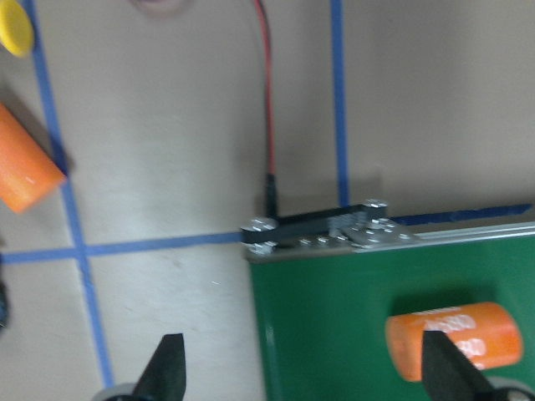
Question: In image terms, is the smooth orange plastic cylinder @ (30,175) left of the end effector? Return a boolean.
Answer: true

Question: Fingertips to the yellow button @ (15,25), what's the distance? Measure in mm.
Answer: Distance is 305 mm.

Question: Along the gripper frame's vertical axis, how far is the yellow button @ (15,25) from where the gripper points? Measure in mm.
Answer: The gripper should go 174 mm up.

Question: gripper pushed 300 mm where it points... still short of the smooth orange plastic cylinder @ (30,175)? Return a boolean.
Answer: false

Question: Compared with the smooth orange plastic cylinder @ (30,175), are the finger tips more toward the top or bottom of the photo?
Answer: The finger tips are nearer the bottom of the photo than the smooth orange plastic cylinder @ (30,175).

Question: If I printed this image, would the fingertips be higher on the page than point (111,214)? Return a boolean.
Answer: False.

